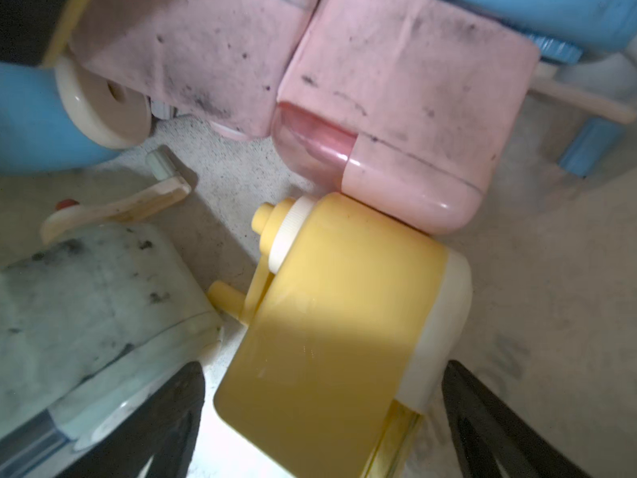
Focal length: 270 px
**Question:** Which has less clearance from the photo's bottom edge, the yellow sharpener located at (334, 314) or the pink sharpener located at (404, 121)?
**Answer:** the yellow sharpener

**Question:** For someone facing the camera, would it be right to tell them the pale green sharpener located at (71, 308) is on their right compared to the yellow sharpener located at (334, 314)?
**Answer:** yes

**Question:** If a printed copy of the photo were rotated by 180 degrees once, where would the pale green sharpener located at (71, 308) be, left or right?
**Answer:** right

